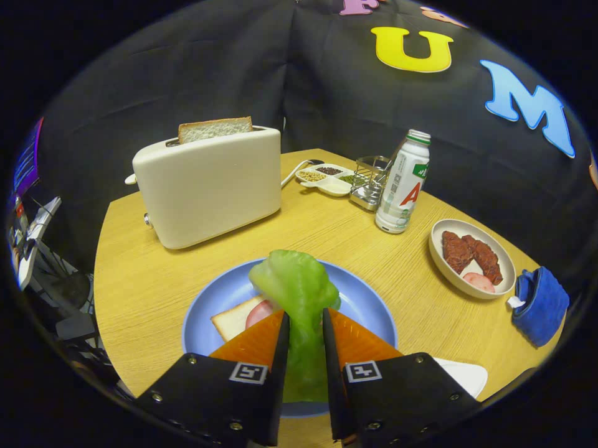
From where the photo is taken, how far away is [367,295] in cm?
20.3

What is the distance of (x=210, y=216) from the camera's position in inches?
10.55

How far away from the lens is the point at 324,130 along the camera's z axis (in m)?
0.754

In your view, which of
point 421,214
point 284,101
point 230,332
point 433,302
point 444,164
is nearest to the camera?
point 230,332

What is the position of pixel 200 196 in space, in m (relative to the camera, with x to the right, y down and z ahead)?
(-0.127, -0.041, 0.240)

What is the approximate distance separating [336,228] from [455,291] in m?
0.241

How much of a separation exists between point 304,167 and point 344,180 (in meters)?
0.145

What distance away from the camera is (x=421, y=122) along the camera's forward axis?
477mm

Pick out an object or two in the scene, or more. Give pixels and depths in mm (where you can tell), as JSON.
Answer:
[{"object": "white drink bottle", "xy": [404, 183], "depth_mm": 286}, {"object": "wire rack", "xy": [370, 180]}, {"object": "wooden table", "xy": [153, 286], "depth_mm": 216}, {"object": "blue plate", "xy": [365, 305], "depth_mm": 200}, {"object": "pink ham round", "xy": [259, 313], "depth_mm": 171}, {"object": "bread slice", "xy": [231, 319], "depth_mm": 167}]

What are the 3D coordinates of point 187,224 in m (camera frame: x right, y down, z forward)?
(-0.154, -0.001, 0.252)

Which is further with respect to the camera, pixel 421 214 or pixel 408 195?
pixel 421 214

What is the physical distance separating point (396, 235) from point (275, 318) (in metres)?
0.303

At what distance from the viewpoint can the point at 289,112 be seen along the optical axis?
0.833 metres

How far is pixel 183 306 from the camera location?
0.199 metres

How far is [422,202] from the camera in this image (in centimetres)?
46.7

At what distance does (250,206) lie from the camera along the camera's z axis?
30.5 centimetres

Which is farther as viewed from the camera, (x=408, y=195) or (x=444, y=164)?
(x=444, y=164)

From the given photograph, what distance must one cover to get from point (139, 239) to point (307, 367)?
36.7 cm
